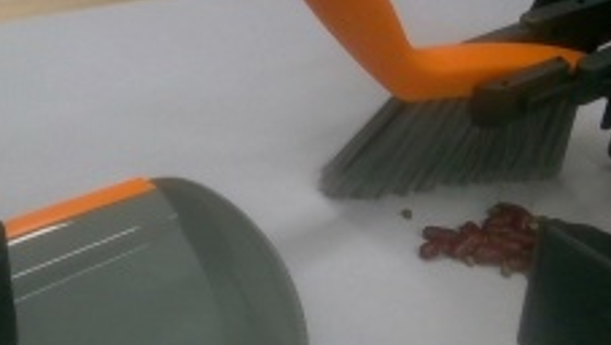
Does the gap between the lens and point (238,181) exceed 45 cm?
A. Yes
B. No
B. No
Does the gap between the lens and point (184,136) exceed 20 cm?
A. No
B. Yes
B. Yes
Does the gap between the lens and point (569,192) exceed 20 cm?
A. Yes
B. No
A. Yes
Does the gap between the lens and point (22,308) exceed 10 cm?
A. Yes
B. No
A. Yes
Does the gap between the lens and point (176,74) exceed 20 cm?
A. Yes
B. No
A. Yes
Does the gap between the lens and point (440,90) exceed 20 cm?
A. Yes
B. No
A. Yes
